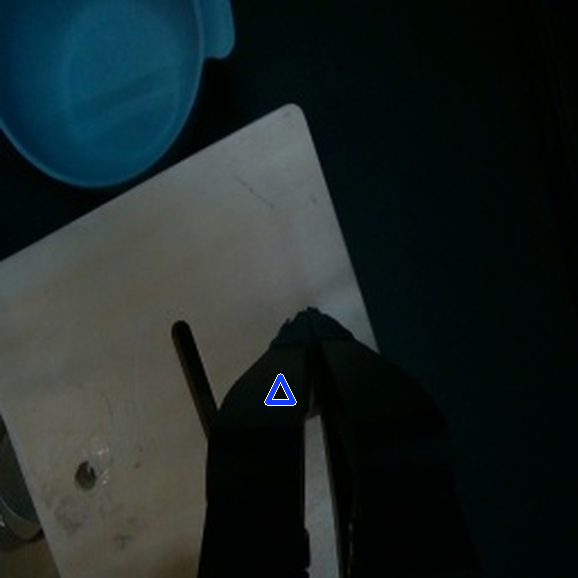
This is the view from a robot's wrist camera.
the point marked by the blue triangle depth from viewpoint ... 9 cm
